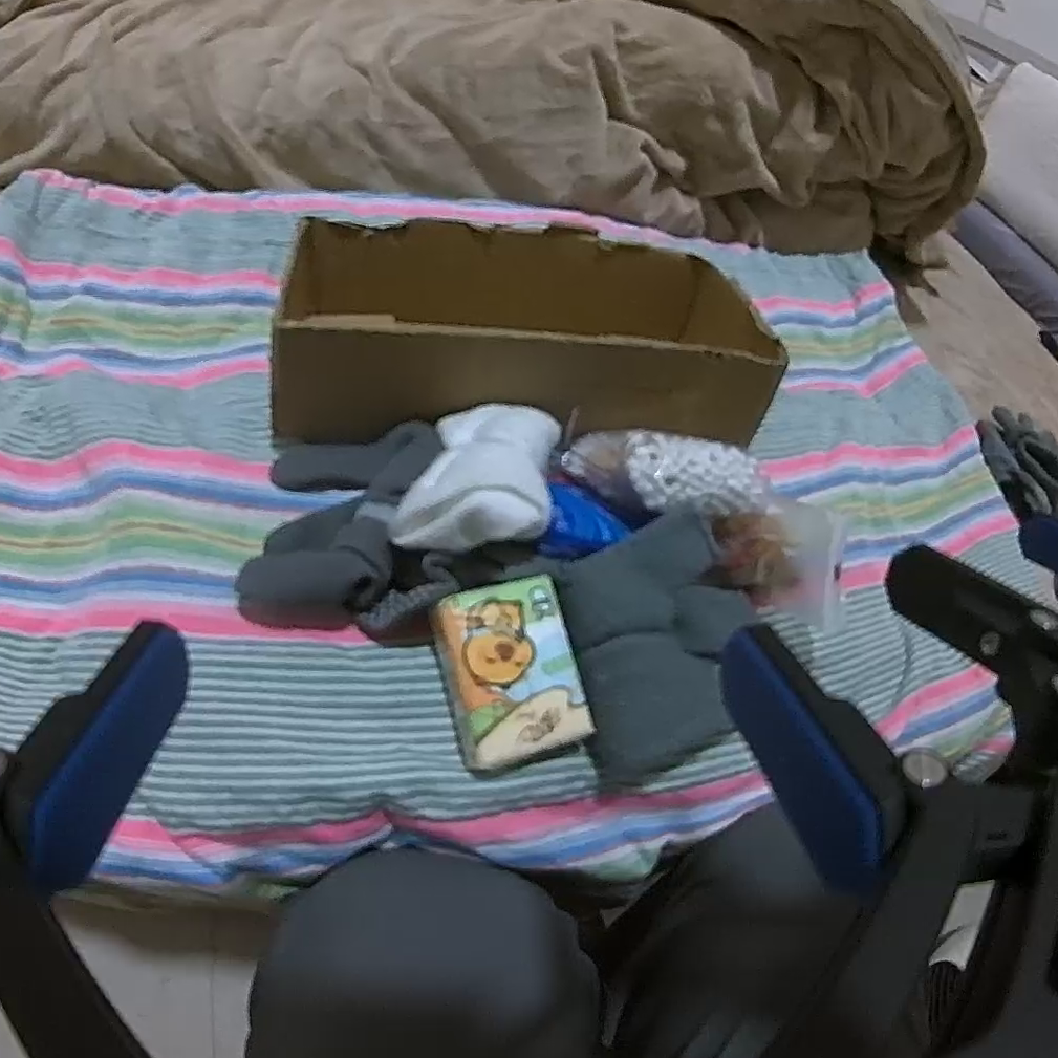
Prompt: Is the measured width of the cartoon tissue pack above 2.3cm?
Response: yep

Prompt: For moving the cartoon tissue pack to the striped cloth at pixel (37, 443), state the direction in the image: up or down.
Response: up

Prompt: In this image, would the cartoon tissue pack be right or left of the striped cloth at pixel (37, 443)?
Response: right

